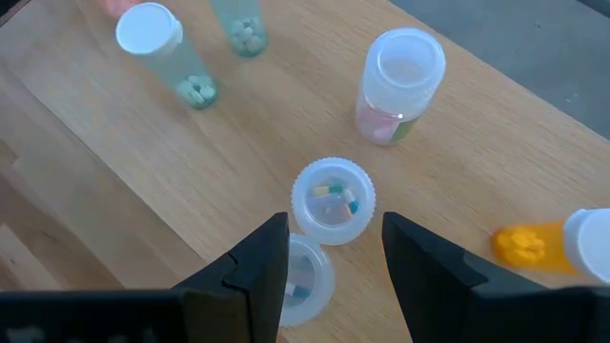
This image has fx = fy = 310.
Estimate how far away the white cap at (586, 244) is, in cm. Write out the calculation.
Physical size ≈ 2.2 cm
Endpoints: (586, 210), (586, 274)
Apparent size = 274 - 210 = 64 px
Distance from the camera = focal length × physical size / apparent size = 310 × 2.2 / 64 = 10.7 cm
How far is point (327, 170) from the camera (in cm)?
11.0
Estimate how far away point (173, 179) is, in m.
0.181
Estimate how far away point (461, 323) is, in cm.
6.1
